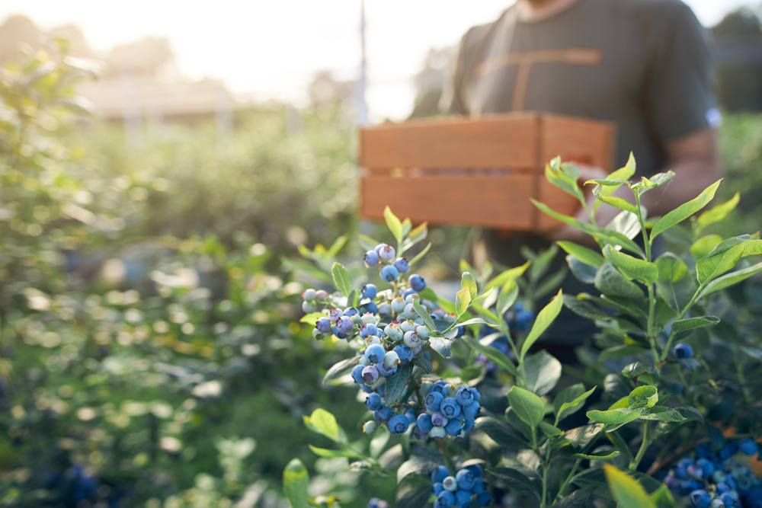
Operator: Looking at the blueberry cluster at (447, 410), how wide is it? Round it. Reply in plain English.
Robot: Something like 0.04 m.
